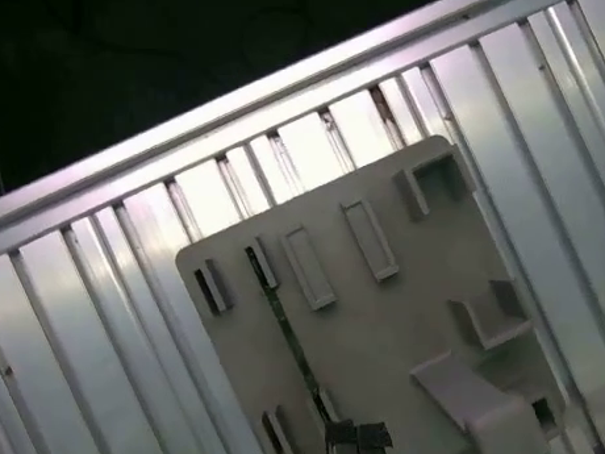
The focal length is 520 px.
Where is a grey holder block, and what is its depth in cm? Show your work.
Location: (489, 317)
Edge pixels: (460, 328), (518, 301)
Span in pixels = √((518 − 460)² + (328 − 301)²) = 64 px
Physical span ≈ 4.2 cm
Depth = focal length × physical span ÷ span in pixels = 520 × 4.2 ÷ 64 = 34.1 cm
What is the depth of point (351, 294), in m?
0.358
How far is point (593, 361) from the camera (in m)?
0.370
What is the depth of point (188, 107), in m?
1.180
